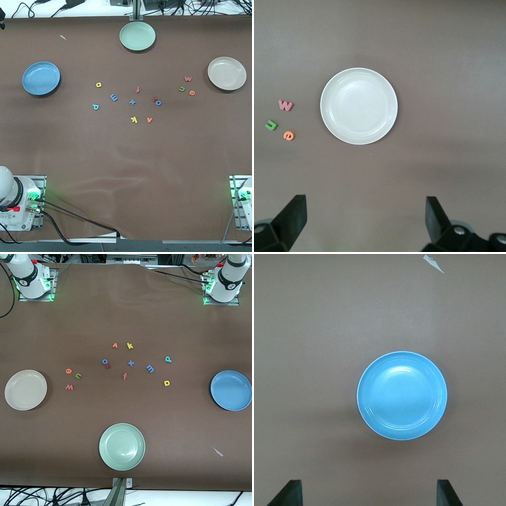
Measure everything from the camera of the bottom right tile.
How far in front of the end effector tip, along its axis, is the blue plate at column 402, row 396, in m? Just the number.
0.359

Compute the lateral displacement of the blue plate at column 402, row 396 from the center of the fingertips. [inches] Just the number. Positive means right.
2.0

